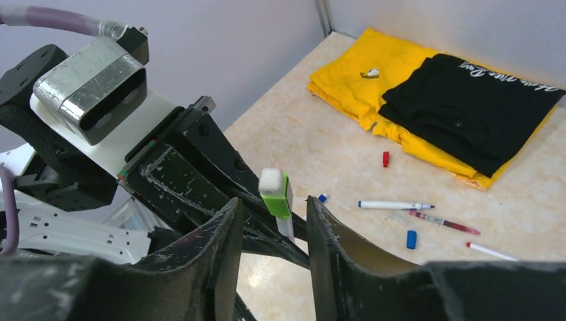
- the point at [371, 152] or the point at [492, 289] in front: The point at [492, 289].
- point-to-point distance the point at [492, 289]–the point at [328, 280]: 56 mm.
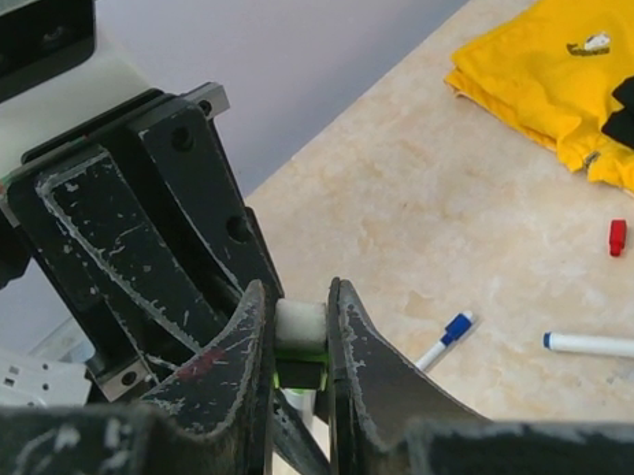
- the point at [223, 216] or the point at [47, 331] in front: The point at [223, 216].
- point-to-point distance the point at [400, 347]–the point at [263, 85]: 420 mm.
